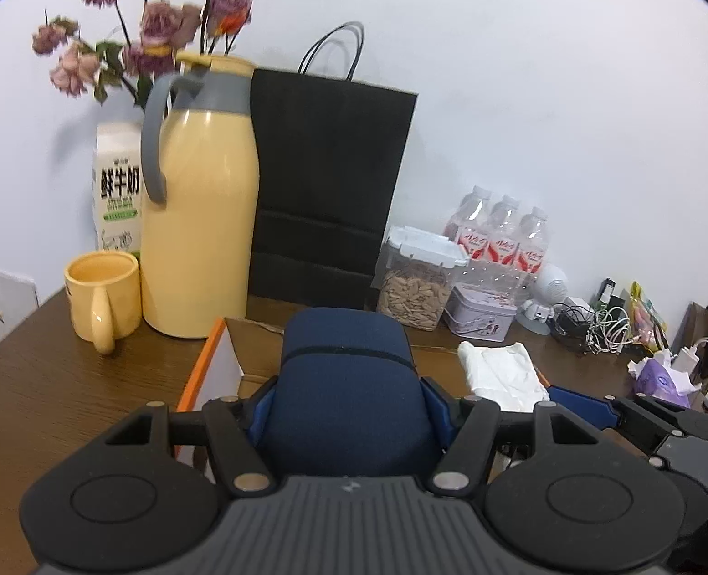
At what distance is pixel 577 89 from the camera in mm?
470

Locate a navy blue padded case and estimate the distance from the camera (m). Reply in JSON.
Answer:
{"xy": [346, 391], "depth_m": 0.115}

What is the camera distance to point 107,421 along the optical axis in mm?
223

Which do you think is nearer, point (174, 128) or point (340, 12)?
point (174, 128)

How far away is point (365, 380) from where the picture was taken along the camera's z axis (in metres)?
0.120

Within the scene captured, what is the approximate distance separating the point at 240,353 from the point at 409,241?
27.7cm

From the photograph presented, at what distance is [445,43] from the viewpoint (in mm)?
449

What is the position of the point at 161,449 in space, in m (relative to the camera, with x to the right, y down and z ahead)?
(-0.047, 0.039, 0.066)

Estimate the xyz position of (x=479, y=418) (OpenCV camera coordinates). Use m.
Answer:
(0.035, 0.037, 0.086)

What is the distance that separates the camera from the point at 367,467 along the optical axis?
95 millimetres

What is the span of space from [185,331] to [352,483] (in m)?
0.351

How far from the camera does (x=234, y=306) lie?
15.32 inches

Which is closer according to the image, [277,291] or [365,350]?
[365,350]

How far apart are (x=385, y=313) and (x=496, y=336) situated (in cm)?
19.4

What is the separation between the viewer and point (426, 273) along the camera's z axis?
47.2 cm

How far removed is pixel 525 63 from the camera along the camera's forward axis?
456 millimetres

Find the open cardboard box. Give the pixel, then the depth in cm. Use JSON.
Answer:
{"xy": [209, 359], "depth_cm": 24.3}

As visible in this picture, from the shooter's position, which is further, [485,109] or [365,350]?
[485,109]

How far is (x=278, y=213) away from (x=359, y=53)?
279mm
